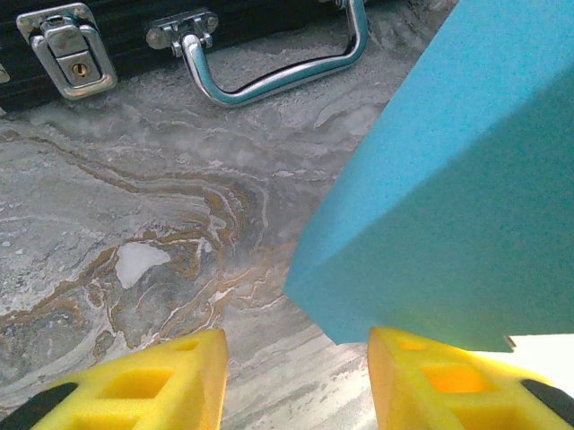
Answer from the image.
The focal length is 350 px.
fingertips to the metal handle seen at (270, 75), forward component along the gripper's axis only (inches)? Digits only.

5.1

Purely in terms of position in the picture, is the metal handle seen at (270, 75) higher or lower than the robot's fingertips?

Higher

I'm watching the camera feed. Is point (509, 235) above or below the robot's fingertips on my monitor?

Above

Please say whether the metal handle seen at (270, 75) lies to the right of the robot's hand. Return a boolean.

False

